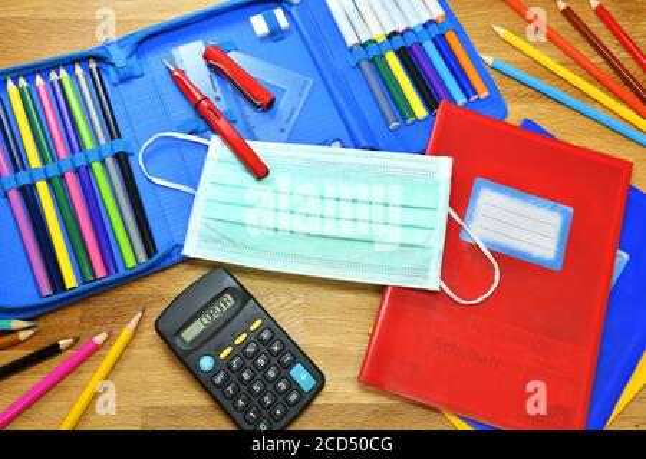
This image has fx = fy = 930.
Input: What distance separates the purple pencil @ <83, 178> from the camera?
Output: 28.1 in.
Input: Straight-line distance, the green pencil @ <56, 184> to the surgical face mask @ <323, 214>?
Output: 8.0 in.
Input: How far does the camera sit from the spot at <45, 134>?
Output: 28.3 in.
